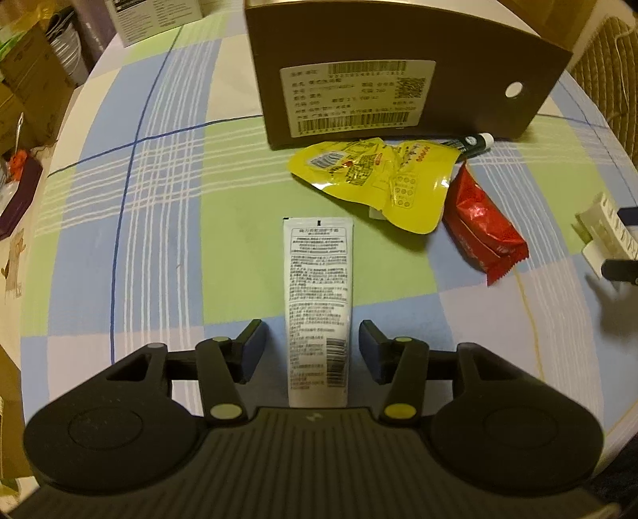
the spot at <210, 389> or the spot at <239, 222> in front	The spot at <210, 389>
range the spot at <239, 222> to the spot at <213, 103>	13.2 cm
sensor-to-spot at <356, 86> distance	16.5 cm
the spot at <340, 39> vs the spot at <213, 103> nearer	The spot at <340, 39>
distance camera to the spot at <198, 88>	24.5 cm
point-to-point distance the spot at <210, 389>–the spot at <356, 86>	17.9 cm
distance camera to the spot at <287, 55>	13.9 cm
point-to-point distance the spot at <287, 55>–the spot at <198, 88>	15.4 cm
